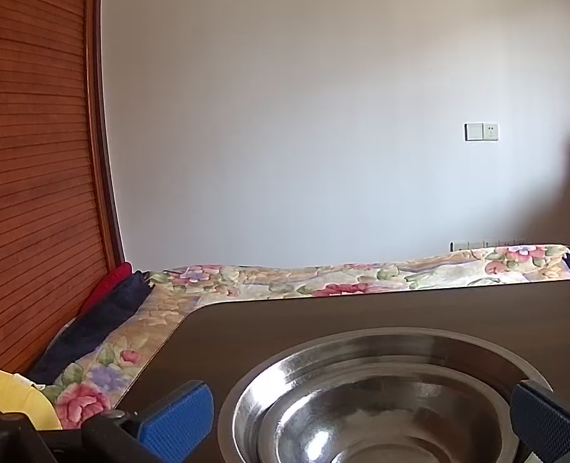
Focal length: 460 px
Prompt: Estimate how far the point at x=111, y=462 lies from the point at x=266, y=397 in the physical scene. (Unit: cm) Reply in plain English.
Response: The point at x=111, y=462 lies at a distance from the point at x=266, y=397 of about 18.0 centimeters.

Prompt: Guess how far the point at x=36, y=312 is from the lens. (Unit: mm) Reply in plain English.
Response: The distance from the camera to the point at x=36, y=312 is 969 millimeters.

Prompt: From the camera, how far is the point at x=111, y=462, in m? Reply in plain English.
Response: The point at x=111, y=462 is at a depth of 0.081 meters.

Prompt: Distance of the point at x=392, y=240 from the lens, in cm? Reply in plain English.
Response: The z-distance from the camera to the point at x=392, y=240 is 226.8 centimeters.

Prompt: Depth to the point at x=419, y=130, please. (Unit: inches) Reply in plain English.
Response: The distance from the camera to the point at x=419, y=130 is 84.4 inches.

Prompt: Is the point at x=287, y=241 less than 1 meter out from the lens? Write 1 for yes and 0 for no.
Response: 0

